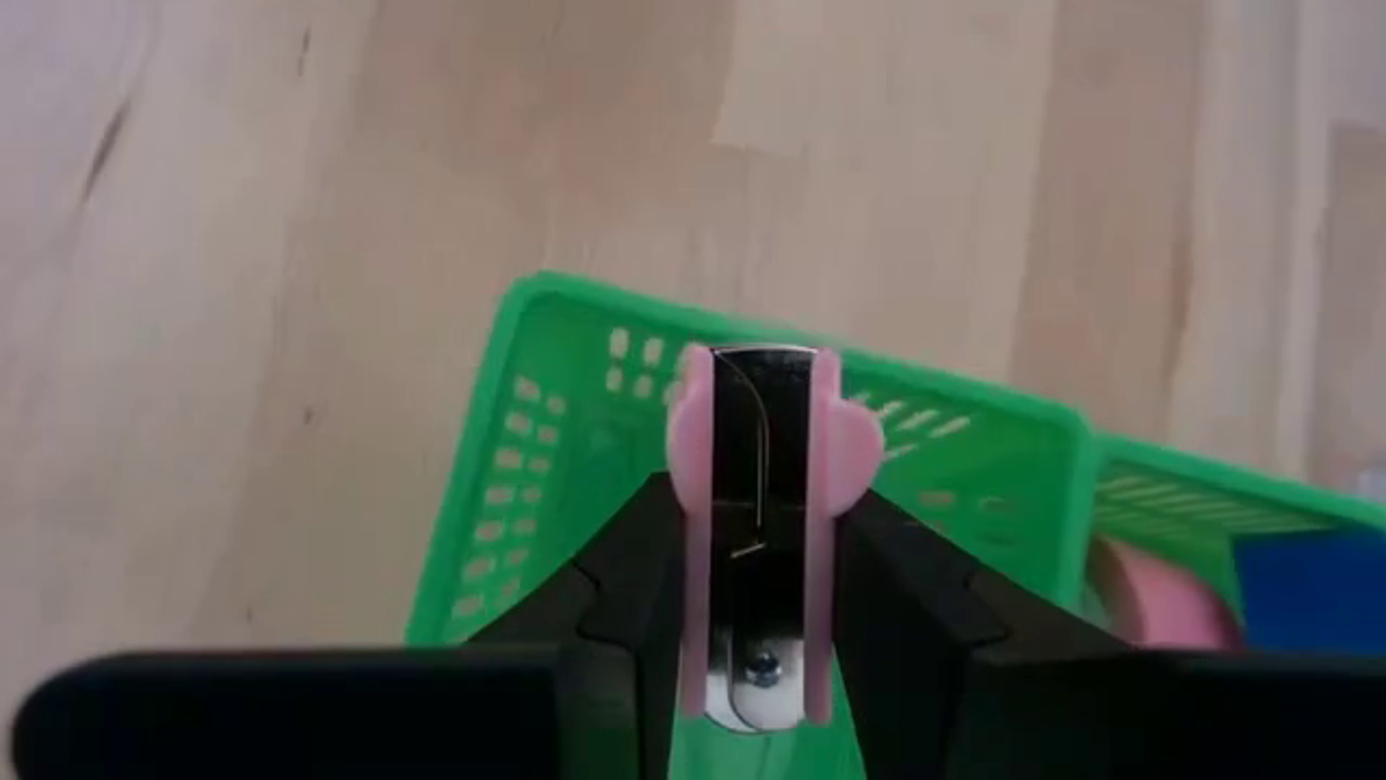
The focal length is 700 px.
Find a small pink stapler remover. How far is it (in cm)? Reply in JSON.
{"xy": [754, 521], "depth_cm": 8.9}
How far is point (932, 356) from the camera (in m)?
0.19
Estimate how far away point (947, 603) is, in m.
0.07
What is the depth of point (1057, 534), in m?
0.13
